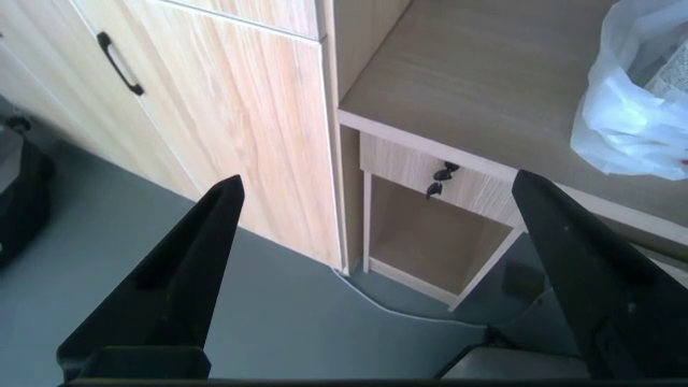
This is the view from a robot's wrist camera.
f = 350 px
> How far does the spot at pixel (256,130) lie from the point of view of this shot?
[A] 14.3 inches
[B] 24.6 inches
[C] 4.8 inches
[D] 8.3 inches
B
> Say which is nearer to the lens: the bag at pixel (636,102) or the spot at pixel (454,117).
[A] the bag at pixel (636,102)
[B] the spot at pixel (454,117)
A
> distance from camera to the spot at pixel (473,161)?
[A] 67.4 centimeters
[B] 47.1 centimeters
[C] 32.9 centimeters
B
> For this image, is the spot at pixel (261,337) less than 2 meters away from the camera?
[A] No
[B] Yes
B
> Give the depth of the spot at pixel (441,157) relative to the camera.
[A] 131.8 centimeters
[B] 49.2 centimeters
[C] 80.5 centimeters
B
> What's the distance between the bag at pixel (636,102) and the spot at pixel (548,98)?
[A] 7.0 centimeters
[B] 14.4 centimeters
B
